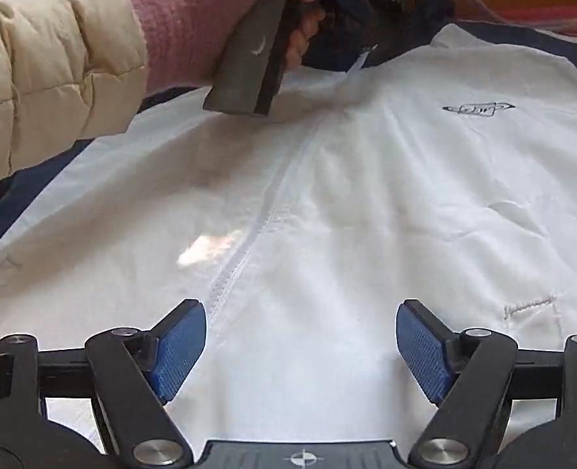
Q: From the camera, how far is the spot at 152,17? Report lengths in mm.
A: 245
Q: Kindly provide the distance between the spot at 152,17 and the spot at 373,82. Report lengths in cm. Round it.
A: 17
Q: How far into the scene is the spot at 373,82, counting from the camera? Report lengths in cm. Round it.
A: 34
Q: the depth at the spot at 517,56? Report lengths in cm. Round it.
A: 29
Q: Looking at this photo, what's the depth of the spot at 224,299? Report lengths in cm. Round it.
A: 20
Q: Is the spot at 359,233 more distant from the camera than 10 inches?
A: no
